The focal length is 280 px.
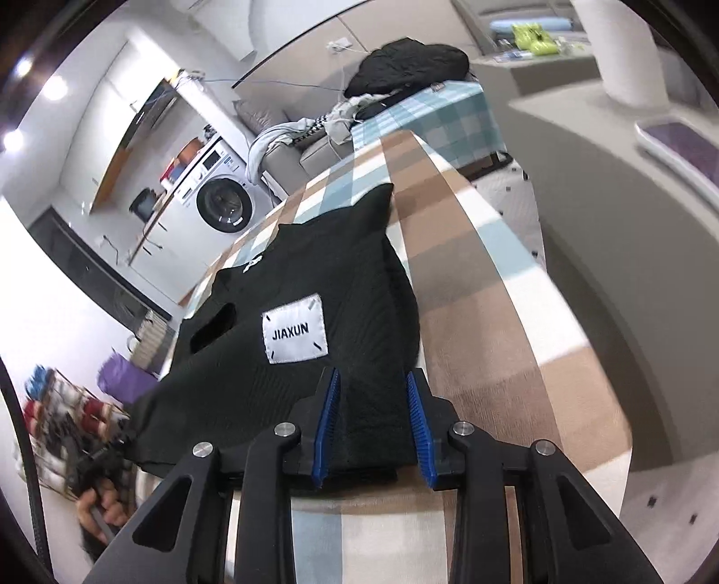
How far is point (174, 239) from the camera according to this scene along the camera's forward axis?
6.849 feet

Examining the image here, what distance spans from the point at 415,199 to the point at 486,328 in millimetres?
196

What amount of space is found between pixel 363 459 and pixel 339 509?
0.196 feet

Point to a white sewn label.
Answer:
(295, 329)

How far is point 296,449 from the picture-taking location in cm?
7.2

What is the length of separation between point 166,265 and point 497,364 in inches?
125.39

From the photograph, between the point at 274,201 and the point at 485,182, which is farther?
the point at 274,201

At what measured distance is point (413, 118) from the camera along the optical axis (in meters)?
0.86

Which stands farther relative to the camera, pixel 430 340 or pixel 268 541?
pixel 430 340

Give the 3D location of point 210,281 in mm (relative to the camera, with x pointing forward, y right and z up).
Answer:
(633, -421, 85)

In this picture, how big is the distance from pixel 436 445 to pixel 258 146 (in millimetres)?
1895

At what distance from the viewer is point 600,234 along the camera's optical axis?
0.18 meters

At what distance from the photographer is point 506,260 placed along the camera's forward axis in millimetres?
184

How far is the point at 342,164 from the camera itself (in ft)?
1.81

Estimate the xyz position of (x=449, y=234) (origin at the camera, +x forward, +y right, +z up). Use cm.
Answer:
(23.4, 6.9, 7.1)

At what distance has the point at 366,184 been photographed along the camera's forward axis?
1.321ft

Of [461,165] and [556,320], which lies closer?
[556,320]

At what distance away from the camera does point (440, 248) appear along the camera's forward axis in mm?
230
